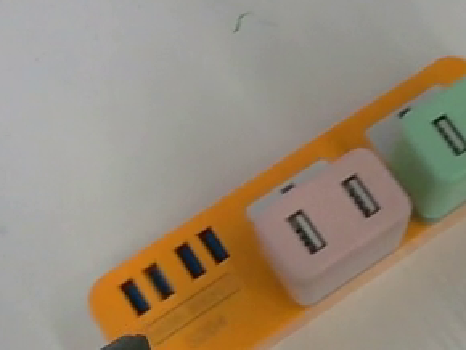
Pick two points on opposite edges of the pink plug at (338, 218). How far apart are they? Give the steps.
Real size ≈ 4.1 cm
Opposite edges: (270, 263), (396, 180)
Size in the image = √((396 − 270)² + (263 − 180)²) = 151 px
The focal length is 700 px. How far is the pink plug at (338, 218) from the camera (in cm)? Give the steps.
Distance from the camera = focal length × real size / size in the image = 700 × 4.1 / 151 = 19.0 cm
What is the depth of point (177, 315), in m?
0.229
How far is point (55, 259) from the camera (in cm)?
26.3
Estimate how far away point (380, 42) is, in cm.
28.2
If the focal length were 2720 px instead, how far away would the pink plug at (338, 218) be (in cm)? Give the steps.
Distance from the camera = focal length × real size / size in the image = 2720 × 4.1 / 151 = 73.9 cm
